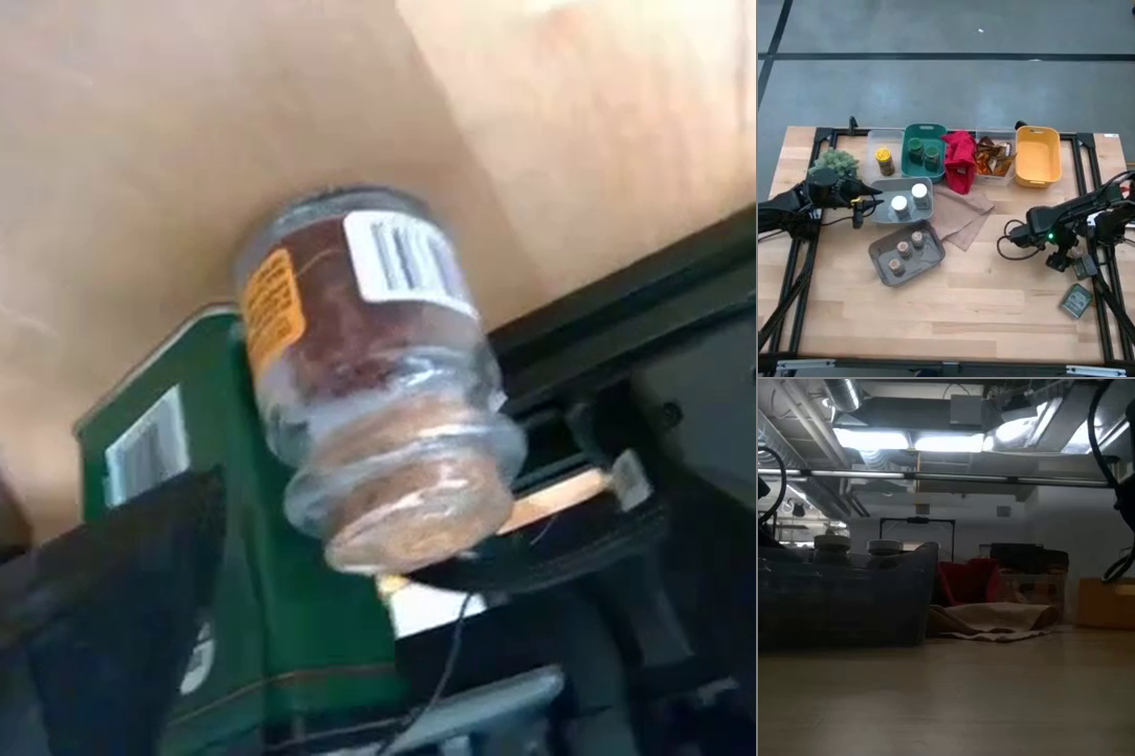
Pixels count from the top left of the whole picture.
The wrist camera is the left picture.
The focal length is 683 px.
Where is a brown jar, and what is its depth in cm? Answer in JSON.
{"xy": [376, 379], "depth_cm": 10.3}
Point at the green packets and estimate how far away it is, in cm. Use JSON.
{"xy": [280, 599], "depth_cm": 11.0}
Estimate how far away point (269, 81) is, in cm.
9.8
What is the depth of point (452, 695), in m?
0.487
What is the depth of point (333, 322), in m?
0.107
